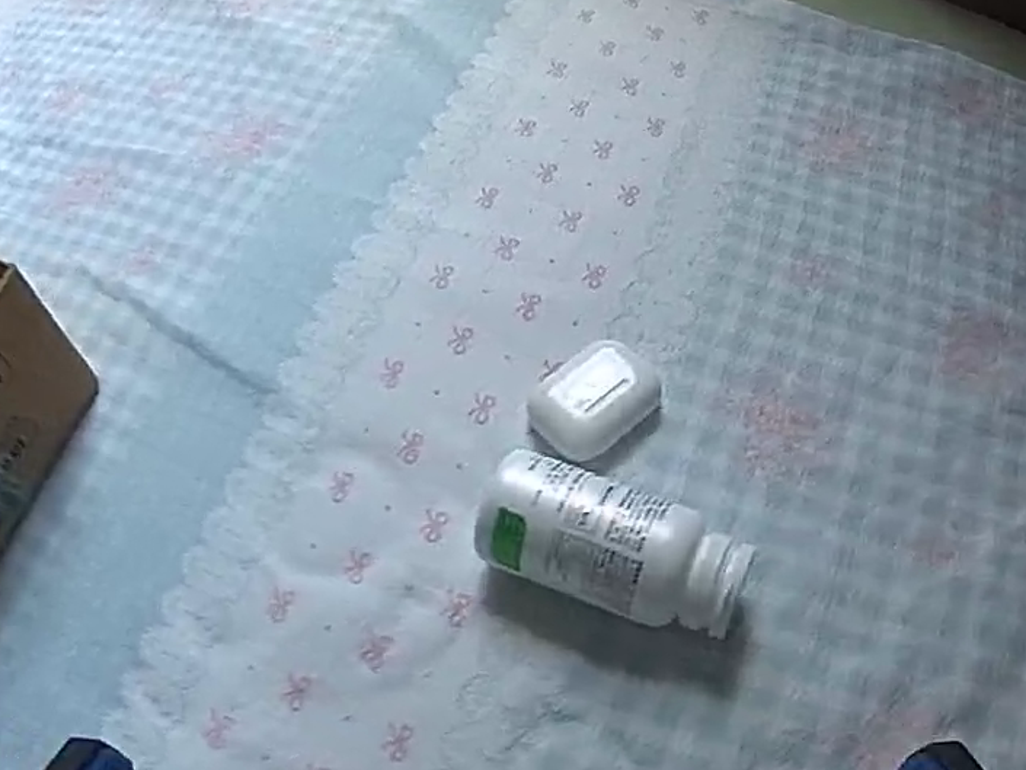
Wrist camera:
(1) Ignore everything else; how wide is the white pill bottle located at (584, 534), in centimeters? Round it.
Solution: approx. 5 cm
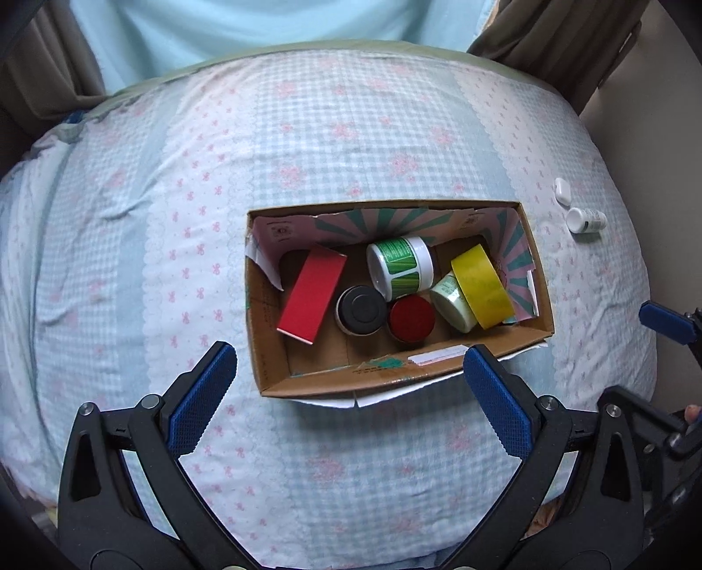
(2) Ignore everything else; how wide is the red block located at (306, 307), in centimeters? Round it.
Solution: approx. 4 cm
